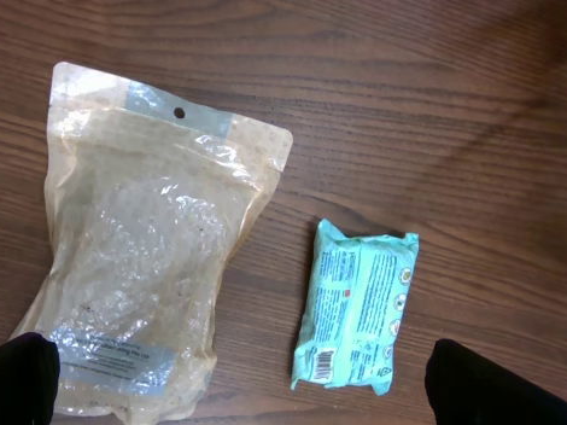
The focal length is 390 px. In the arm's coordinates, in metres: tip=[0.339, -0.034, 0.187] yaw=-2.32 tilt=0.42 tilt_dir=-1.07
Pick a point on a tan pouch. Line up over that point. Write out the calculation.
Tan pouch: pixel (168, 164)
Where the gripper would land: (200, 256)
Gap right in the picture ≈ -0.021 m
Gap up in the picture ≈ 0.058 m
Picture right, in the arm's axes = (cos(yaw), sin(yaw)) = (cos(-2.32), sin(-2.32)) = (-0.681, -0.732)
Picture up, in the arm's axes = (-sin(yaw), cos(yaw)) = (0.732, -0.681)
Move = gap right * picture right + gap up * picture up = -0.021 * (-0.681, -0.732) + 0.058 * (0.732, -0.681) = (0.057, -0.024) m
Goal = tip + move = (0.339, -0.034) + (0.057, -0.024) = (0.396, -0.058) m
Distance to move = sqrt(0.057^2 + (-0.024)^2) = 0.062 m
Lined up before the move (within 0.02 m)? 0.062 >= 0.02, so no
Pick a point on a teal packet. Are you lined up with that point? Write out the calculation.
Teal packet: pixel (363, 265)
Where the gripper would land: (200, 256)
Gap right in the picture ≈ 0.114 m
Gap up in the picture ≈ -0.007 m
Picture right, in the arm's axes = (cos(yaw), sin(yaw)) = (cos(-2.32), sin(-2.32)) = (-0.681, -0.732)
Picture up, in the arm's axes = (-sin(yaw), cos(yaw)) = (0.732, -0.681)
Move = gap right * picture right + gap up * picture up = 0.114 * (-0.681, -0.732) + (-0.007) * (0.732, -0.681) = (-0.083, -0.079) m
Goal = tip + move = (0.339, -0.034) + (-0.083, -0.079) = (0.256, -0.113) m
Distance to move = sqrt((-0.083)^2 + (-0.079)^2) = 0.115 m
Lined up (within 0.02 m)? 0.115 >= 0.02, so no
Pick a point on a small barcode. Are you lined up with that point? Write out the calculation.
Small barcode: pixel (323, 366)
Where the gripper would land: (200, 256)
Gap right in the picture ≈ 0.092 m
Gap up in the picture ≈ -0.085 m
Picture right, in the arm's axes = (cos(yaw), sin(yaw)) = (cos(-2.32), sin(-2.32)) = (-0.681, -0.732)
Picture up, in the arm's axes = (-sin(yaw), cos(yaw)) = (0.732, -0.681)
Move = gap right * picture right + gap up * picture up = 0.092 * (-0.681, -0.732) + (-0.085) * (0.732, -0.681) = (-0.125, -0.009) m
Goal = tip + move = (0.339, -0.034) + (-0.125, -0.009) = (0.214, -0.043) m
Distance to move = sqrt((-0.125)^2 + (-0.009)^2) = 0.125 m
Lined up (within 0.02 m)? 0.125 >= 0.02, so no
